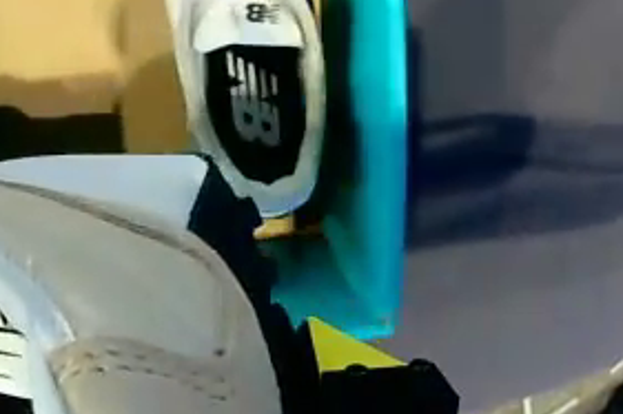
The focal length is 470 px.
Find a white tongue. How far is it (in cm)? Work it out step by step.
Location: (253, 21)
Opposite edges: (195, 27), (294, 22)
Size in the image = √((294 - 195)² + (27 - 22)²) = 99 px
Physical size ≈ 4.9 cm
Distance = focal length · physical size / size in the image = 470 · 4.9 / 99 = 23.3 cm
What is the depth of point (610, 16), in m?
0.348
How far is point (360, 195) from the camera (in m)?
0.257
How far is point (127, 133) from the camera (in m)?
0.331
